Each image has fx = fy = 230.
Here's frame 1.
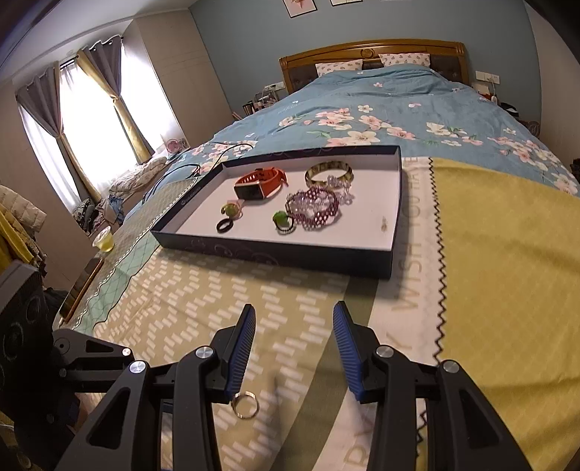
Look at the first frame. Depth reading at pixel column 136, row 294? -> About 9.3 in
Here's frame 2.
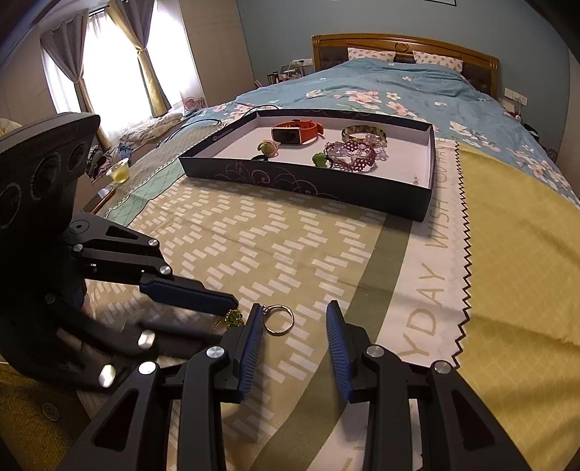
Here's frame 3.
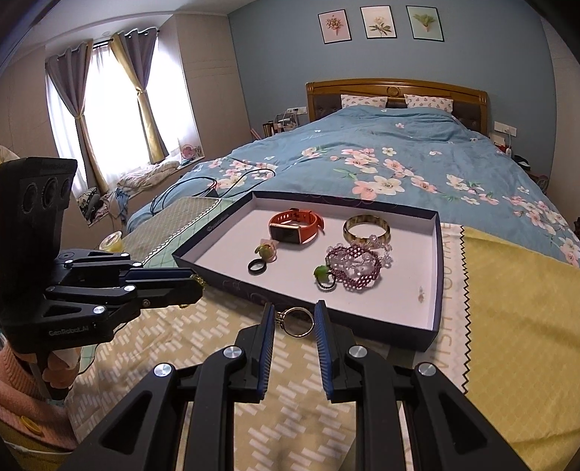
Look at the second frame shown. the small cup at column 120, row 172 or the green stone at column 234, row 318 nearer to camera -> The green stone
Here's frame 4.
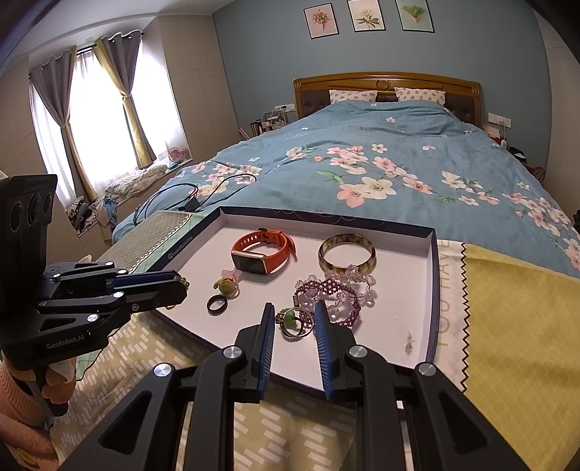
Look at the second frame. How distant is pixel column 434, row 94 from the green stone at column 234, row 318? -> About 59.5 in
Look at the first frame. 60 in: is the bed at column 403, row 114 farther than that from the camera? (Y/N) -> N
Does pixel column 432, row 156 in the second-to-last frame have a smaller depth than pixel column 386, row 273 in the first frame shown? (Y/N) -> N
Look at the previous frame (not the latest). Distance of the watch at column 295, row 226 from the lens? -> About 11.2 in
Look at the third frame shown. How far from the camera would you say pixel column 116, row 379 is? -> About 6.0 in
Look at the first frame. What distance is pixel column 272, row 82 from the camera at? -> About 87.4 in
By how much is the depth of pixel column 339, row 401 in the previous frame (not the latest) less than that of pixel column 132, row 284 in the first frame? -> 7.5 in
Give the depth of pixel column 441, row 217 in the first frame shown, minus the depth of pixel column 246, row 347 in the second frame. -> 4.1 in
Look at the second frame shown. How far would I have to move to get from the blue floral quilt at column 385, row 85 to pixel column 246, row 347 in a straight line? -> About 48.7 in
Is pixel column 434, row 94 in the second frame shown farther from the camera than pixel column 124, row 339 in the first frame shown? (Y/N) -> Y
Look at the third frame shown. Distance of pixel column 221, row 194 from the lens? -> About 31.4 in
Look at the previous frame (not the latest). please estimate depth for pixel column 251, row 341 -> About 3.4 in
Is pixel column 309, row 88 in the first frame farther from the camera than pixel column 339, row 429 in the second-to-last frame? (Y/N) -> Y
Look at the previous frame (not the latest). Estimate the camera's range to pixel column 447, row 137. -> About 47.4 in
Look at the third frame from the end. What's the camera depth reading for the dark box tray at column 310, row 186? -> About 8.0 in
